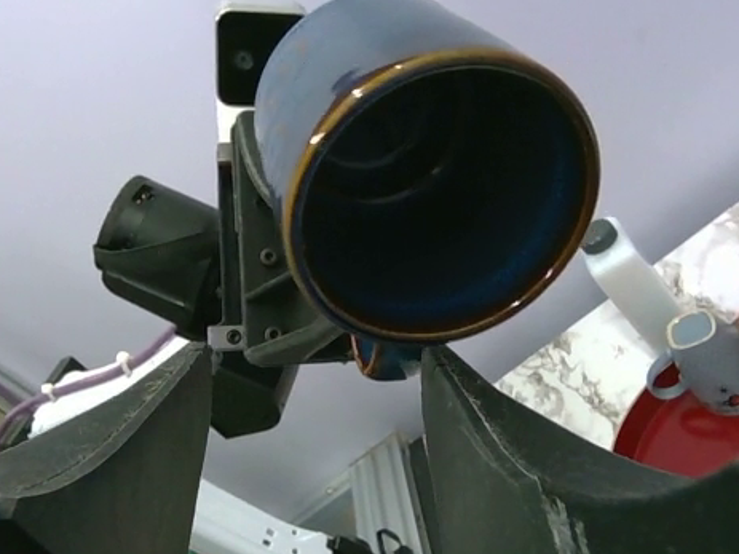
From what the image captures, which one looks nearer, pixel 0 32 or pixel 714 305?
pixel 0 32

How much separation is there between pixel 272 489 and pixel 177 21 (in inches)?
26.25

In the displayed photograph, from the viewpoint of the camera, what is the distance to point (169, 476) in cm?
10.8

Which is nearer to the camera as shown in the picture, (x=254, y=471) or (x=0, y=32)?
(x=0, y=32)

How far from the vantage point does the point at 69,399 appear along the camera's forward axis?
0.46 metres

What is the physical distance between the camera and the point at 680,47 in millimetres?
713

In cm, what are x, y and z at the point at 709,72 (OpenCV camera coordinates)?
(39.0, -23.5, 72.9)

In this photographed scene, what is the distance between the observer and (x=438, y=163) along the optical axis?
6.55 inches

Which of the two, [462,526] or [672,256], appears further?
[672,256]

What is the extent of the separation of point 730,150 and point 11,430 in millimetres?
823

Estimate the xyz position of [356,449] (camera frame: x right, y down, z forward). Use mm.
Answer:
(-20, 255, 929)

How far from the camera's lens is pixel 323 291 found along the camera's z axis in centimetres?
12.6

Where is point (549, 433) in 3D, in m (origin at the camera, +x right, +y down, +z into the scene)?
(0.025, 0.022, 0.090)

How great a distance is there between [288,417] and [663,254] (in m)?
0.55

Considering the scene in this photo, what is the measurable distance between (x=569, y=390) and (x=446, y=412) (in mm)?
683

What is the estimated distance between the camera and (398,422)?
91.2 centimetres

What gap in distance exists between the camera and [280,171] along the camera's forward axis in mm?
117

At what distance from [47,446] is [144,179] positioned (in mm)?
265

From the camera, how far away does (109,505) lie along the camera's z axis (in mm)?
81

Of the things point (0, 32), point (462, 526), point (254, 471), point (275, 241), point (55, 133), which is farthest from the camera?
point (254, 471)

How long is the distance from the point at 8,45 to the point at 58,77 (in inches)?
2.20

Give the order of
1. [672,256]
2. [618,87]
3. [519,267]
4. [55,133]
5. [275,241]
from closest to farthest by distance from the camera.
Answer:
[519,267] < [275,241] < [55,133] < [618,87] < [672,256]

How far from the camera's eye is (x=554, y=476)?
0.232 feet
